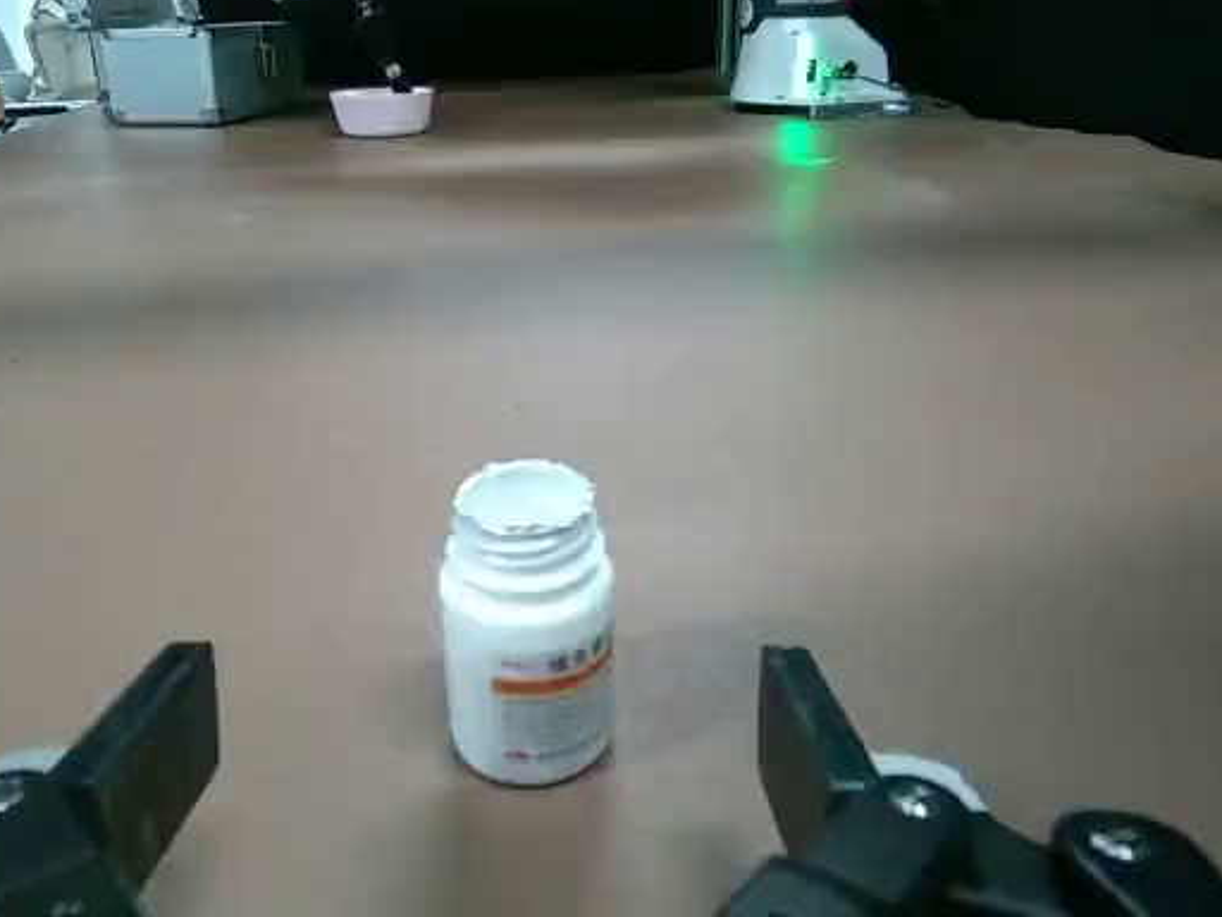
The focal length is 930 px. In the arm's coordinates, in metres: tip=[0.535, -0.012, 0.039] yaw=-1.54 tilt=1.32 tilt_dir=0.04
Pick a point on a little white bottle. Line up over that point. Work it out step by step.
Little white bottle: at (531, 622)
Spot straight below the gripper: (508, 829)
Gap right in the image ~ 0.006 m
Gap up in the image ~ 0.010 m
Image right, in the arm's axes = (cos(yaw), sin(yaw)) = (cos(-1.54), sin(-1.54)) = (0.031, -1.000)
Image up, in the arm's axes = (-sin(yaw), cos(yaw)) = (1.000, 0.031)
Move = gap right * image right + gap up * image up = 0.006 * (0.031, -1.000) + 0.010 * (1.000, 0.031) = (0.010, -0.006) m
Goal = tip + move = (0.535, -0.012) + (0.010, -0.006) = (0.545, -0.018) m
Length of the move = sqrt(0.010**2 + (-0.006)**2) = 0.012 m
Lined up before moving (within 0.02 m)? 0.012 < 0.02, so yes
